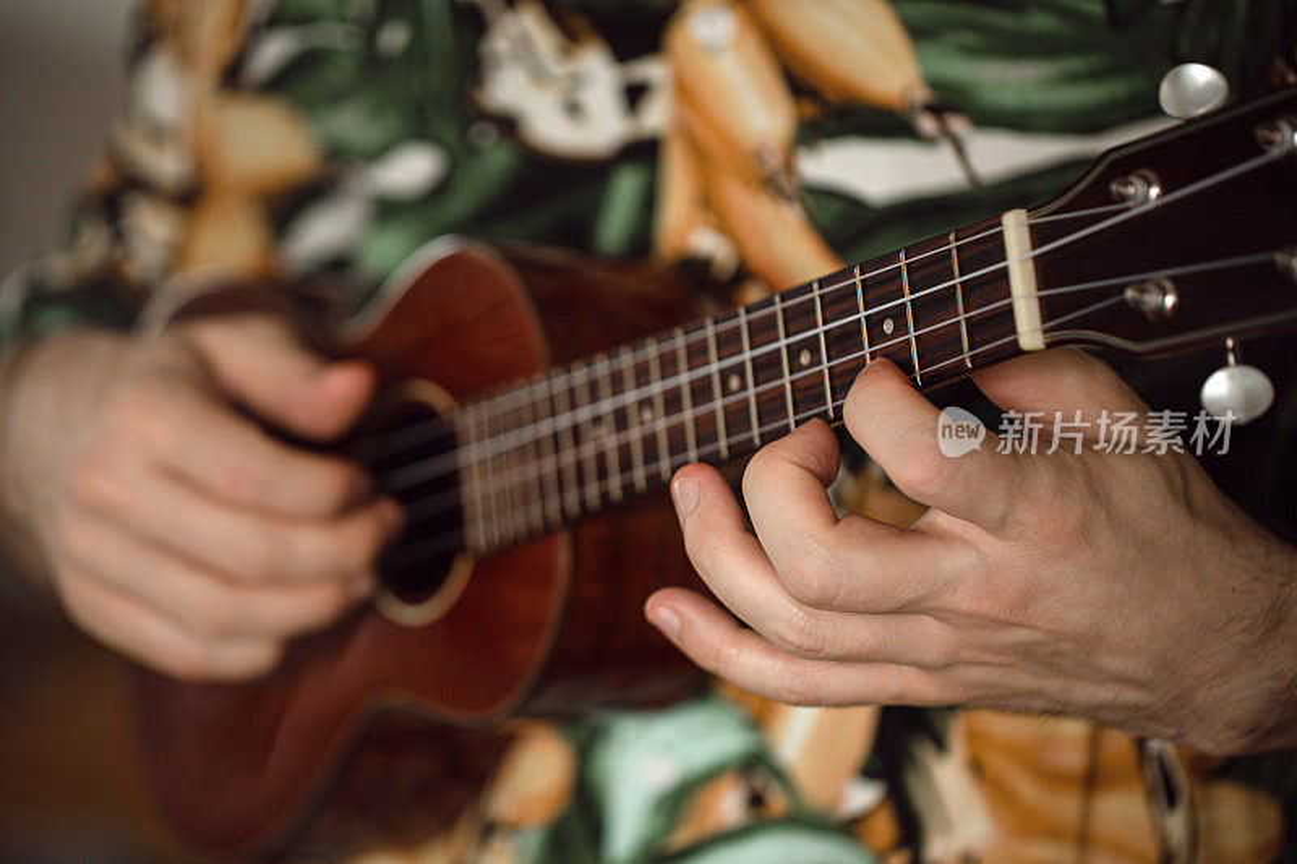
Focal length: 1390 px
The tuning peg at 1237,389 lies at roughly 35.9cm from the camera.
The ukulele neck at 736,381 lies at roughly 43.6cm from the camera.
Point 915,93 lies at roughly 44.6cm from the camera.
